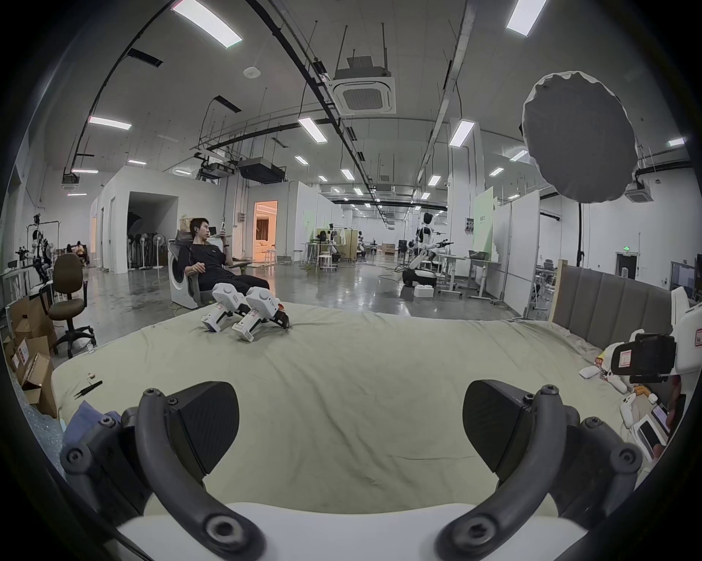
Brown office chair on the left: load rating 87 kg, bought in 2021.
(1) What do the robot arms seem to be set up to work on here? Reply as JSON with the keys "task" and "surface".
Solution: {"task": "possibly making or tidying a bed", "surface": "bed covered with a pale green sheet"}
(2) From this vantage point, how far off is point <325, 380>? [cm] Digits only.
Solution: 48
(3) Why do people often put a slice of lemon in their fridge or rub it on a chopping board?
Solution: Lemon helps to get rid of lingering food smells.
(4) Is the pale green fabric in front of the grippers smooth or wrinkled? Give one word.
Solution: Wrinkled
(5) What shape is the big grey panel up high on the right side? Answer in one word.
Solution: Round
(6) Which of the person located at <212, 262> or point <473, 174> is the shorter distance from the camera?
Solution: person located at <212, 262>
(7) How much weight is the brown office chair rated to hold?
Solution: The brown office chair is rated to hold 87 kg.
